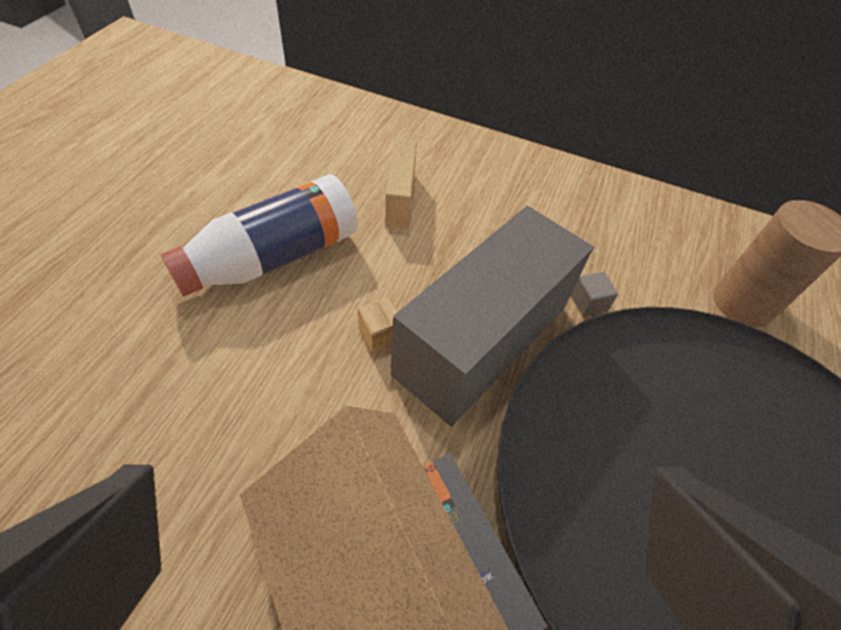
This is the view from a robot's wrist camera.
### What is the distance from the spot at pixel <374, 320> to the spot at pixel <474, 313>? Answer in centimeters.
7.2

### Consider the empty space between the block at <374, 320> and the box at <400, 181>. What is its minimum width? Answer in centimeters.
8.3

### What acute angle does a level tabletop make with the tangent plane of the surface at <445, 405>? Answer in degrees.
90

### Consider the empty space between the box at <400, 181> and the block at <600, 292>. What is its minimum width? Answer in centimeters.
12.9

